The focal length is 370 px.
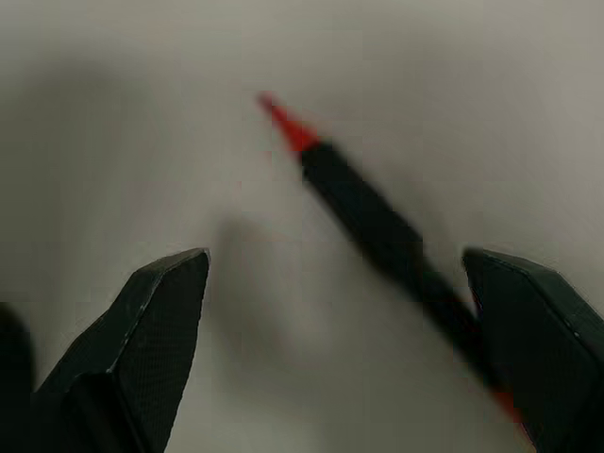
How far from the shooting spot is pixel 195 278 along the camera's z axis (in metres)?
0.089

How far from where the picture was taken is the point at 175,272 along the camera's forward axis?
7.7 cm

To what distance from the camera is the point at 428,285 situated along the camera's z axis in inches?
4.31

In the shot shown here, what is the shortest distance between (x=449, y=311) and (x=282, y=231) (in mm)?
55

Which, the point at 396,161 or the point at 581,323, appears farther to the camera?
the point at 396,161

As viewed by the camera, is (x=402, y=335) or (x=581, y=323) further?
(x=402, y=335)

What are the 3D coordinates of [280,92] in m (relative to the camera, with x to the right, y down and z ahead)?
(-0.008, -0.049, 0.133)

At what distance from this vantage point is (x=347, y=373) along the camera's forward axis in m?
0.104

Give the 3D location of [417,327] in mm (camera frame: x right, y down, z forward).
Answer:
(33, 28, 106)

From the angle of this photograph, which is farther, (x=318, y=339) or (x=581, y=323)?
(x=318, y=339)

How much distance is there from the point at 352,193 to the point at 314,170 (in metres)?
0.015

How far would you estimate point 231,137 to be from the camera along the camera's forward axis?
12.9 cm

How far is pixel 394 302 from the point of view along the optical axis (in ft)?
0.358

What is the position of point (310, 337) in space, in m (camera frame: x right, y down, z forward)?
(0.003, 0.032, 0.108)

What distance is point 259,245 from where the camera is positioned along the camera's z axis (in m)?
0.118

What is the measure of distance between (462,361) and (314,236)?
0.055 m

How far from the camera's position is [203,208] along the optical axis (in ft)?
0.402

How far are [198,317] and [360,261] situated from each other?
5.1 centimetres

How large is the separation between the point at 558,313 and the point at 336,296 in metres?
0.059

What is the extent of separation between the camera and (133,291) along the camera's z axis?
0.069m

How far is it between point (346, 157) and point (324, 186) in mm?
13
